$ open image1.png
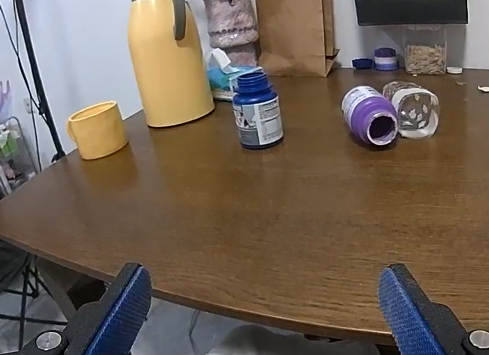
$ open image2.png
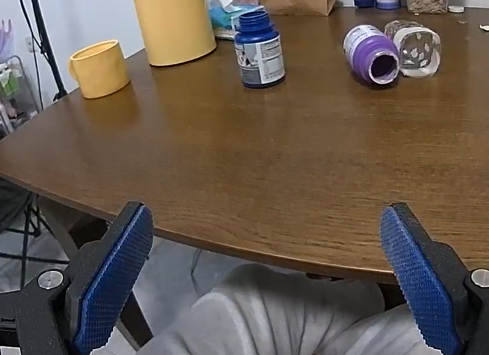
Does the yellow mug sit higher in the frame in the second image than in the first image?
yes

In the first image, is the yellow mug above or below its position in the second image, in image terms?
below

